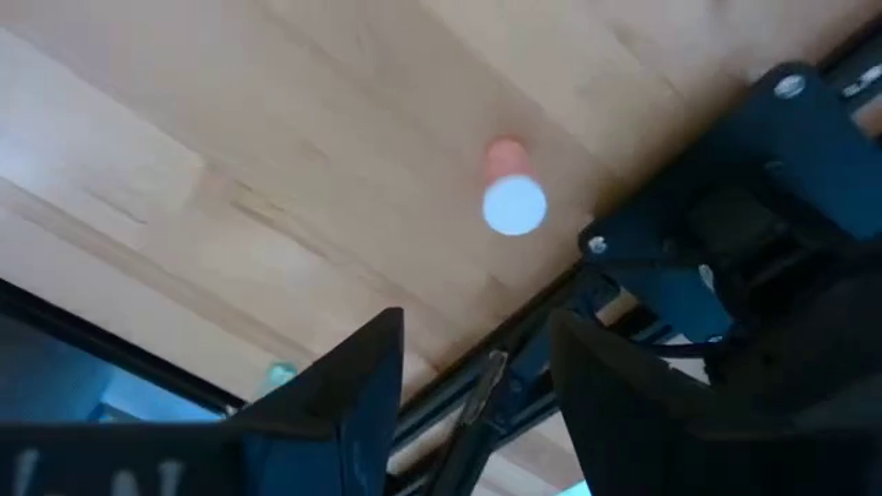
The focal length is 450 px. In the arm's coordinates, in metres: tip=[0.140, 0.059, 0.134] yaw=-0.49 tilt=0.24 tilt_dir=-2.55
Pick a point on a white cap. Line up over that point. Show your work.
White cap: at (516, 205)
Spot straight below the gripper: (492, 129)
Offset right in the image ≈ 0.012 m
Offset up in the image ≈ -0.012 m
Image right, in the arm's axes = (cos(yaw), sin(yaw)) = (cos(-0.49), sin(-0.49)) = (0.882, -0.471)
Image up, in the arm's axes = (-sin(yaw), cos(yaw)) = (0.471, 0.882)
Move = offset right × image right + offset up × image up = 0.012 × (0.882, -0.471) + (-0.012) × (0.471, 0.882) = (0.005, -0.016) m
Target = tip + move = (0.140, 0.059) + (0.005, -0.016) = (0.145, 0.043) m
Distance to move = √(0.005² + (-0.016)²) = 0.017 m
Lined up before the move (within 0.02 m)? 0.017 < 0.02, so yes
